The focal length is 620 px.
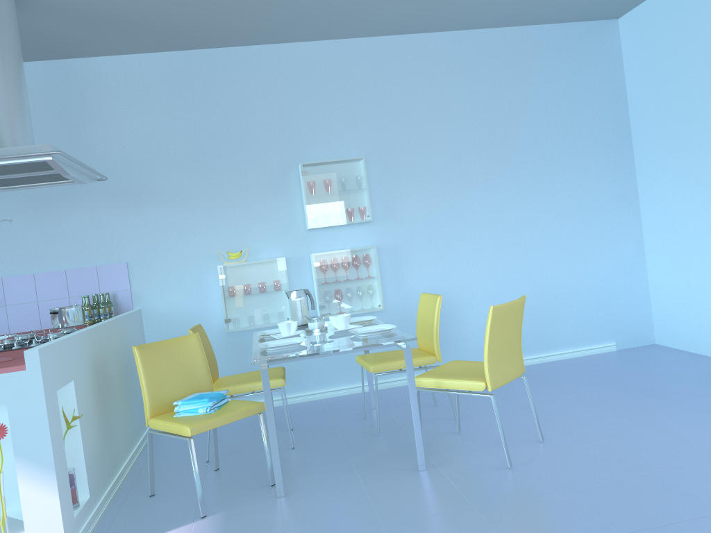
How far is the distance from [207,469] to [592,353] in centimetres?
299

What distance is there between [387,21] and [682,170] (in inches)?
87.9

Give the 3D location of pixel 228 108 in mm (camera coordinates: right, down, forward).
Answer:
(-875, -1085, 4229)

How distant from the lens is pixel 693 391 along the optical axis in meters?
3.39

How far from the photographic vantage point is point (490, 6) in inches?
161

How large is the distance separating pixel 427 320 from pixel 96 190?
235 centimetres

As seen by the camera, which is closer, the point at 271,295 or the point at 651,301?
the point at 271,295

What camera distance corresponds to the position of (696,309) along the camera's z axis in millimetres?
4204

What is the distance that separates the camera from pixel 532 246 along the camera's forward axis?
4.58 metres

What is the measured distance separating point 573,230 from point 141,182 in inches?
123

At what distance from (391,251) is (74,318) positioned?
2.14 meters

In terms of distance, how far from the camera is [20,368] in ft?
7.19

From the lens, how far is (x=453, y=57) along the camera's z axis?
4478 mm

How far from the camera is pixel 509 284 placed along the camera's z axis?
4557 millimetres

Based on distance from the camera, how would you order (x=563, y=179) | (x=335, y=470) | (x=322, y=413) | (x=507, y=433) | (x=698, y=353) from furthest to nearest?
(x=563, y=179)
(x=698, y=353)
(x=322, y=413)
(x=507, y=433)
(x=335, y=470)

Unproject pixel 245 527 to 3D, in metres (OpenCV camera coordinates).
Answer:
(-0.42, 1.01, 2.38)

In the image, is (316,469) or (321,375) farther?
(321,375)

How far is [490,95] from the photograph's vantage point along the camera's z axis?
4526 millimetres

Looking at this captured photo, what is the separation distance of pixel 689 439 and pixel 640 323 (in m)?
2.18

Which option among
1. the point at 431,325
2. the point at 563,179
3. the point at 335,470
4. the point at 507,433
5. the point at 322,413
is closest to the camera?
the point at 335,470

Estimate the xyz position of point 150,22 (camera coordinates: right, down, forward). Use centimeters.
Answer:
(-122, -145, 365)

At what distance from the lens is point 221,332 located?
423 centimetres
